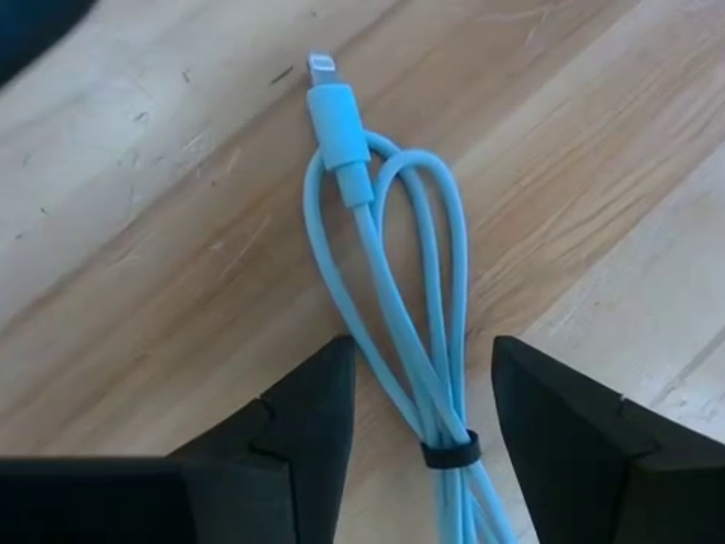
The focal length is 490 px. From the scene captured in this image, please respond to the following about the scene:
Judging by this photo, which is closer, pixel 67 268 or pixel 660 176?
pixel 67 268

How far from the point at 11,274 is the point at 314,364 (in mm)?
55

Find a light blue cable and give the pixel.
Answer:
[402, 227]

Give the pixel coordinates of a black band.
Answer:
(450, 451)

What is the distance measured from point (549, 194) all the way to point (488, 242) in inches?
0.72

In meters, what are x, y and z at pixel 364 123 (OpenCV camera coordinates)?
(0.001, -0.029, 0.097)

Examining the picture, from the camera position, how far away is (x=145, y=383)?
9.5cm

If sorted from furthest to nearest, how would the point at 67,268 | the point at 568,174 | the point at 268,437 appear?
1. the point at 568,174
2. the point at 67,268
3. the point at 268,437

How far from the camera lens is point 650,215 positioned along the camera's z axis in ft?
0.383

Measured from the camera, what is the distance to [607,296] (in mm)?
117

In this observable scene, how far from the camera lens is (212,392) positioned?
0.322ft

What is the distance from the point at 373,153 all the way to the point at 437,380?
0.156 ft

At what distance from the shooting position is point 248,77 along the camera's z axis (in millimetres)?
91

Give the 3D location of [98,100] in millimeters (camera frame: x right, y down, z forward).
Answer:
(-45, -30, 86)

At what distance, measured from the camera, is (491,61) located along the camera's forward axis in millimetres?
102

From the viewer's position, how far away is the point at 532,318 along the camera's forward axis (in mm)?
113

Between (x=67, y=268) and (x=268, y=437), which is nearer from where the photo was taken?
(x=268, y=437)

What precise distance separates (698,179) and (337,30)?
9.5cm

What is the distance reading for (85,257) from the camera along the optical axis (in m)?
0.089
